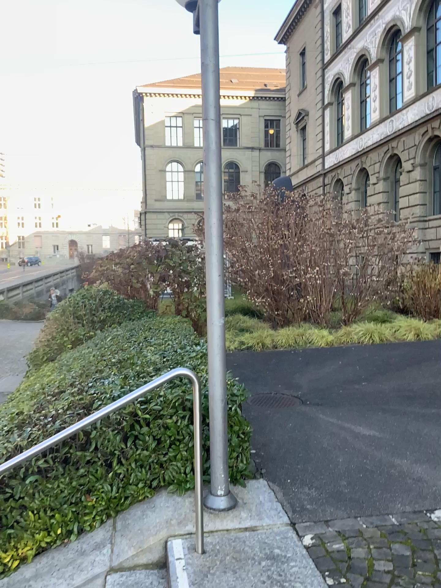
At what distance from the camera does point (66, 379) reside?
4637mm

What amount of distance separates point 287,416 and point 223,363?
2125 mm

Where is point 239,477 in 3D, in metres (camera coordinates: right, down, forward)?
(0.13, 1.29, 3.34)

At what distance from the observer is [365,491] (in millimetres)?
3162

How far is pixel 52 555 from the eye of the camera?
3.08m

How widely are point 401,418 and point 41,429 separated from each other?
322cm

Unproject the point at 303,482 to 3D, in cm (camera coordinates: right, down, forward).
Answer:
(57, 132, 335)

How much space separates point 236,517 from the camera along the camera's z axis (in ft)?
9.51

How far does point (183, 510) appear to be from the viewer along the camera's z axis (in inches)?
117

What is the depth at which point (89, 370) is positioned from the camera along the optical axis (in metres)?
4.65

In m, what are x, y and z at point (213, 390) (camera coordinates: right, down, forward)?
(-0.04, 0.63, 3.02)

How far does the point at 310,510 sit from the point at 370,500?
0.39 metres

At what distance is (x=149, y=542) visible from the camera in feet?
9.06

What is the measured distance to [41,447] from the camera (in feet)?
8.01

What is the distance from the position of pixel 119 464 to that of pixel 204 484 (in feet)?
2.10

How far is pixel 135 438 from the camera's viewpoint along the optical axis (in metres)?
3.48
